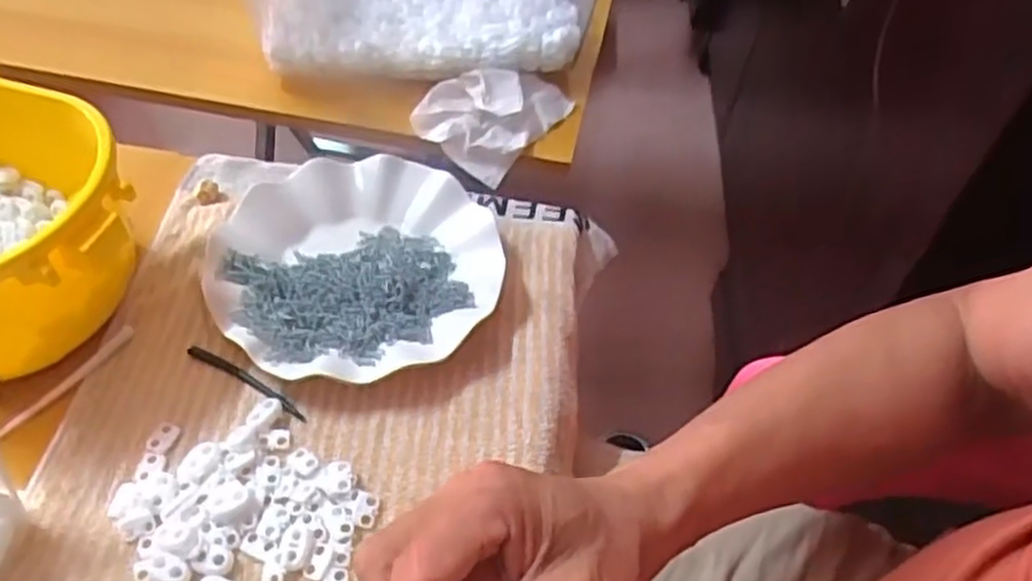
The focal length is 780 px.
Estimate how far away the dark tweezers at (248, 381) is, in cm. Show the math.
Opposite edges: (188, 348), (305, 417)
Physical size across the view ≈ 7.9 cm
Size in pixels = √((305 - 188)² + (417 - 348)²) = 136 px
Distance = focal length · physical size / size in pixels = 780 · 7.9 / 136 = 45.3 cm
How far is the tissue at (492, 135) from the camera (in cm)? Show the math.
Opposite edges: (451, 160), (537, 75)
Physical size across the view ≈ 9.8 cm
Size in pixels = √((537 - 451)² + (160 - 75)²) = 121 px
Distance = focal length · physical size / size in pixels = 780 · 9.8 / 121 = 63.2 cm
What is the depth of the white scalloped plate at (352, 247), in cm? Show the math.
Opposite edges: (202, 269), (506, 269)
Physical size across the view ≈ 20.0 cm
Size in pixels = 506 - 202 = 304 px
Distance = focal length · physical size / size in pixels = 780 · 20.0 / 304 = 51.3 cm
